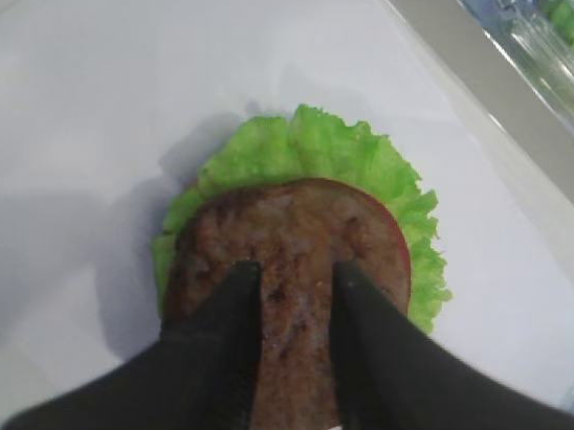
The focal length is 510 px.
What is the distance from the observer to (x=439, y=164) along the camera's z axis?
9.33 inches

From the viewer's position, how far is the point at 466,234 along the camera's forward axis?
0.244 m

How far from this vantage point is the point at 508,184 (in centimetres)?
25.0

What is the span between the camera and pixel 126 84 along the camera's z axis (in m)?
0.188

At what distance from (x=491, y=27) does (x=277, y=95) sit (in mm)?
96

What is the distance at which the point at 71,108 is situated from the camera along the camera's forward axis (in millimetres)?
182

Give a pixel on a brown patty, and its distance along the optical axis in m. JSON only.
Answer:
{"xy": [293, 274], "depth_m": 0.164}

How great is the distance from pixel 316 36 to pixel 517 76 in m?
0.090

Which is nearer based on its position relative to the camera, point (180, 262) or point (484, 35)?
point (180, 262)

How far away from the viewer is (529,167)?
25.4cm

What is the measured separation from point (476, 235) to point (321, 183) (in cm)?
10.6

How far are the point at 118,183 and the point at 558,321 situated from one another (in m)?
0.224

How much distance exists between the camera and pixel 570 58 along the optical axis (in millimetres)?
199

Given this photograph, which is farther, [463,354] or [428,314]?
[463,354]

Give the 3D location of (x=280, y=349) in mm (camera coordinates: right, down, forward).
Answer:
(-2, 42, 162)

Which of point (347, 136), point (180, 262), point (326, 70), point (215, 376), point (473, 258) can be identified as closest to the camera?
point (215, 376)

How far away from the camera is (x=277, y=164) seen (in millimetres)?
187

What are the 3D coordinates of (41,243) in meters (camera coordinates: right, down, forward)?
(-0.084, 0.010, 0.179)
